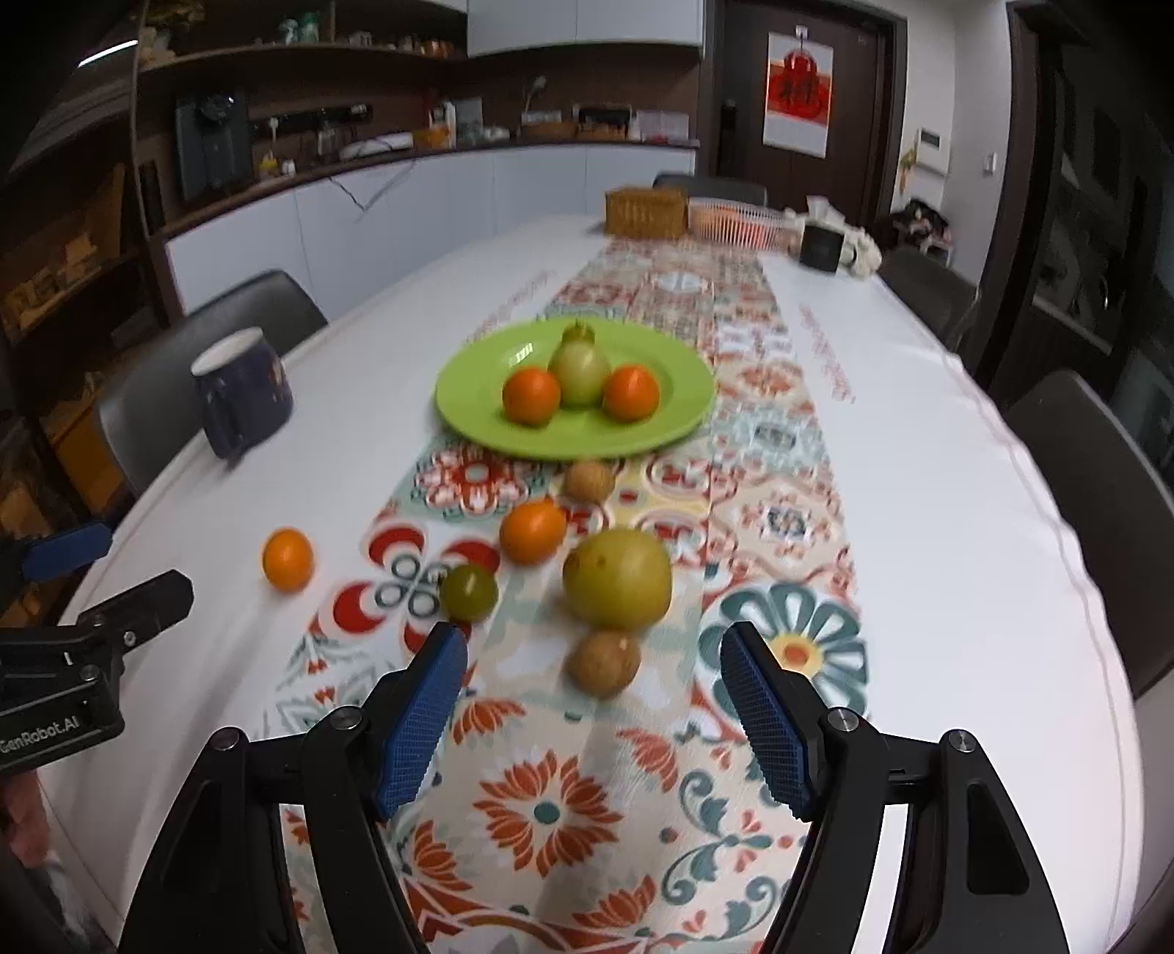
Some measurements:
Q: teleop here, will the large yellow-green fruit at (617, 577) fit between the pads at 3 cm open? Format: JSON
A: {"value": false}
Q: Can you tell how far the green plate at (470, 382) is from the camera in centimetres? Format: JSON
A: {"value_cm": 34.6}
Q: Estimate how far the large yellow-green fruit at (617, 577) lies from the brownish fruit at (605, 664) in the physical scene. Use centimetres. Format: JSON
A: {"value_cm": 3.5}
